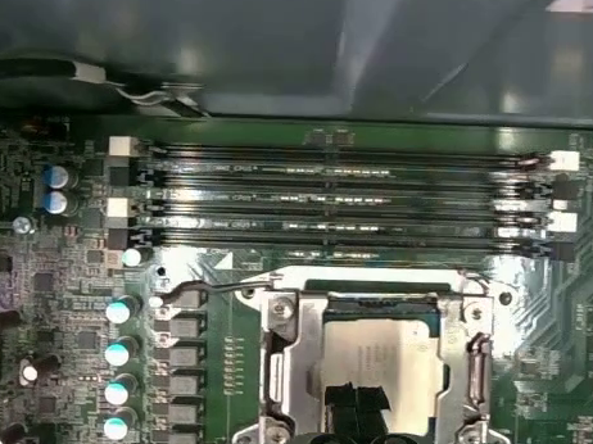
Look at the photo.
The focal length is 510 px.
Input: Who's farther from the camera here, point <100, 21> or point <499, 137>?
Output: point <499, 137>
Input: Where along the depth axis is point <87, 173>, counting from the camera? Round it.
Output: 8 inches
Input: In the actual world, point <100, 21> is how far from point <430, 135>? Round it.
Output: 5 inches
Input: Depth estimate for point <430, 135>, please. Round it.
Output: 7 inches
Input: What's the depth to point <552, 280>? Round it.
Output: 7 inches
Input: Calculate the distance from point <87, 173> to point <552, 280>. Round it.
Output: 7 inches
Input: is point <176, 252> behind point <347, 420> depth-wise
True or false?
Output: true
